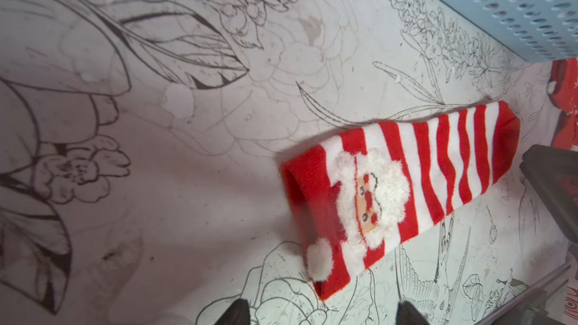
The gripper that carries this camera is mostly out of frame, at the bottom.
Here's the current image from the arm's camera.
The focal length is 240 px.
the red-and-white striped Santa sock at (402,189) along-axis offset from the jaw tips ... 83 mm
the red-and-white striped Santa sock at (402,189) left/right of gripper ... Right
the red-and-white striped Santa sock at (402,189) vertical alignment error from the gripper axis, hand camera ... 6 mm up
